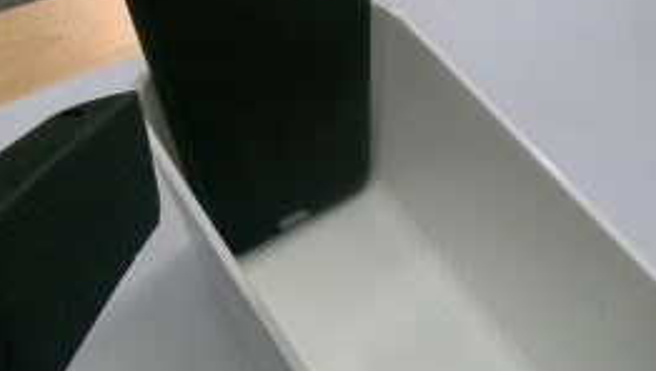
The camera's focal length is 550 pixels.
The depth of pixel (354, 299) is 229mm.
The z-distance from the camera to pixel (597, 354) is 174mm.
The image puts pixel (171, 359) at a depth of 217mm.
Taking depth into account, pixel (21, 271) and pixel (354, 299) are 175mm apart.
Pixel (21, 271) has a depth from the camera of 65mm.
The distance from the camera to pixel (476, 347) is 217mm.
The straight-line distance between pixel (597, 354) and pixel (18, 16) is 368mm.
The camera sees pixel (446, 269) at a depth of 232mm.
